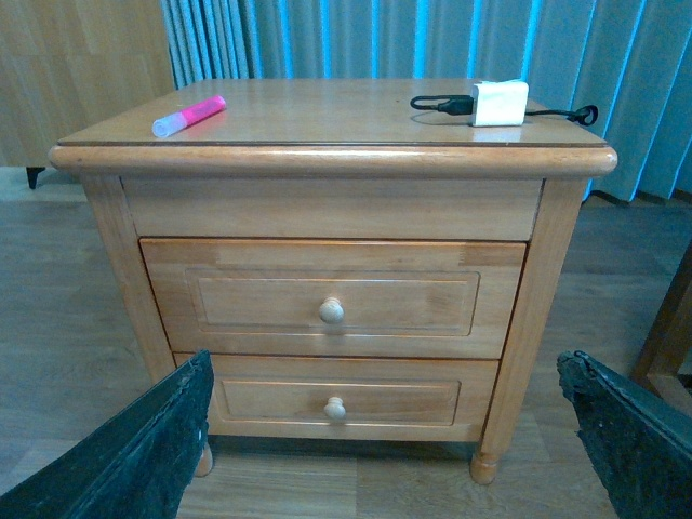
Operator: Next: depth of pixel (481, 420) minus depth of the white charger at (498, 103). Measure in cm. No need to be exact. Answer in a sentence.
Robot: The camera's distance to pixel (481, 420) is greater than its distance to the white charger at (498, 103) by 15 centimetres.
Operator: Find the distance between the drawer at (270, 301) and the camera. Measure in cm. No need to be exact. Use a full sentence.
Robot: The distance between the camera and the drawer at (270, 301) comes out to 45 centimetres.
Operator: Estimate how far from the lens pixel (487, 279) is. Measure in cm. No need to be exact. Tell me briefly.
Robot: The z-distance from the camera to pixel (487, 279) is 43 centimetres.
